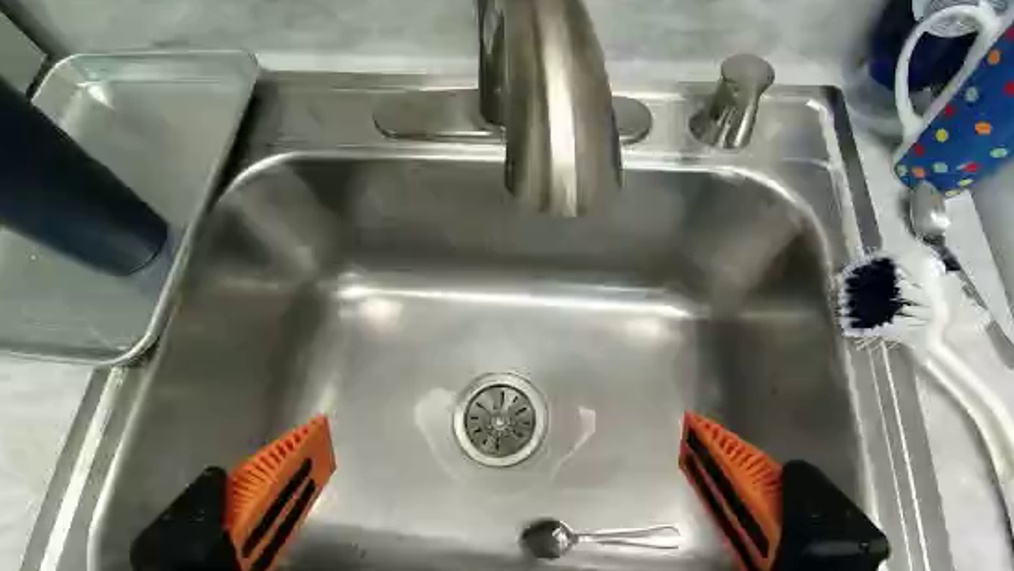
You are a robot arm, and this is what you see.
What's nearer the camera in this picture, the dotted mug at x=1003, y=93 or the drain at x=501, y=419? Reply in plain English.
The nearer one is the dotted mug.
To grasp the drain at x=501, y=419, what opening width is needed? Give it in cm. Reply in plain English.
Maybe 12 cm.
depth of the cup at x=32, y=165
Give it in cm. Reply in plain English.
The camera is 28 cm from the cup at x=32, y=165.
From the camera's point of view, is the brush at x=1003, y=453 or the tray at x=182, y=130 farther away? Reply in plain English.
Farther: the tray
Let me know the depth of the spoon at x=551, y=542. Give it in cm. Reply in plain English.
49 cm, roughly.
